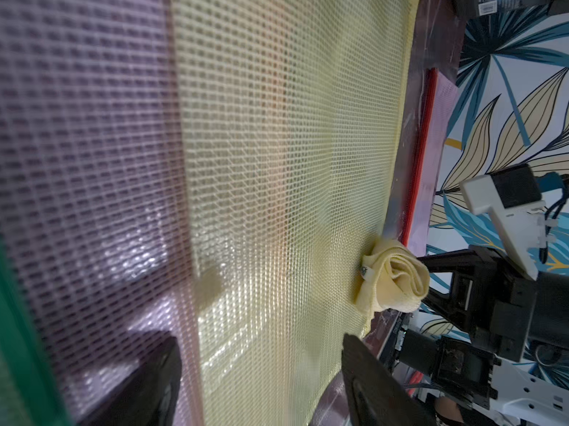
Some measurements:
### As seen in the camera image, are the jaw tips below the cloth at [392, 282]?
yes

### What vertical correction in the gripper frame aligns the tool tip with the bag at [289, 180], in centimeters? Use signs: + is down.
-4.2

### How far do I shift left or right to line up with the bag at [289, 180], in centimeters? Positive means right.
+1.6

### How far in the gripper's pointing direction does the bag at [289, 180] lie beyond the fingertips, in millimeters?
59

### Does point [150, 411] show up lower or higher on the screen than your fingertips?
lower

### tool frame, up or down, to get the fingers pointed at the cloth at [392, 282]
down

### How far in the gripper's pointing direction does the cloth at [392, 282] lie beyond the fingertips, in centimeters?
11.5

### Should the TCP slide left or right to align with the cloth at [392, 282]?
right

